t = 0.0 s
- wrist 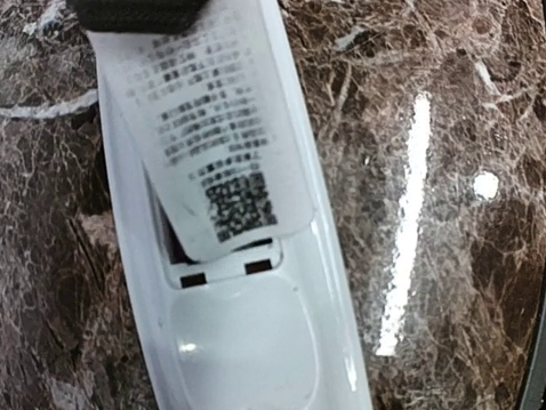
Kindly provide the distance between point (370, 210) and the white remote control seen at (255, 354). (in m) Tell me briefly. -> Roughly 0.047 m.
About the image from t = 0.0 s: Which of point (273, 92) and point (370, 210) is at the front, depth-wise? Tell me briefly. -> point (273, 92)
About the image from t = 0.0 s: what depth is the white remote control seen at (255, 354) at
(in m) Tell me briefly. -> The camera is 0.074 m from the white remote control seen at (255, 354).
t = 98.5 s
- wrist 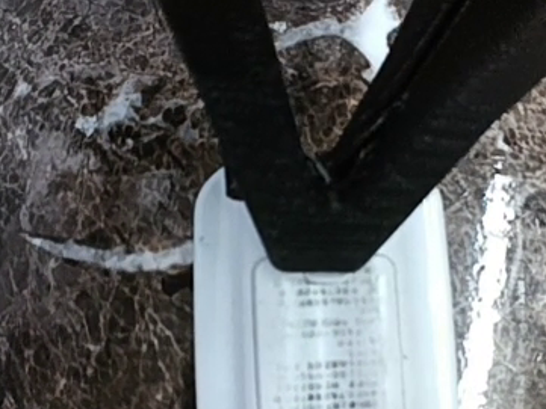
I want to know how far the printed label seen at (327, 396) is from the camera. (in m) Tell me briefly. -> Estimated at 0.080 m.
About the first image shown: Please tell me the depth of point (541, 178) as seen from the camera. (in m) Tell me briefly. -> I'd estimate 0.098 m.
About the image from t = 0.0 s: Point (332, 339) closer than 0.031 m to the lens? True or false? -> False
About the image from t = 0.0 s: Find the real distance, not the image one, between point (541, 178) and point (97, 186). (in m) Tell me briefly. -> Around 0.128 m.
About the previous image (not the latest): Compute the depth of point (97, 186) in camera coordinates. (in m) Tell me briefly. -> The depth is 0.101 m.
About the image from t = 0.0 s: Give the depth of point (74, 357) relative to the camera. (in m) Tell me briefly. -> That's 0.095 m.
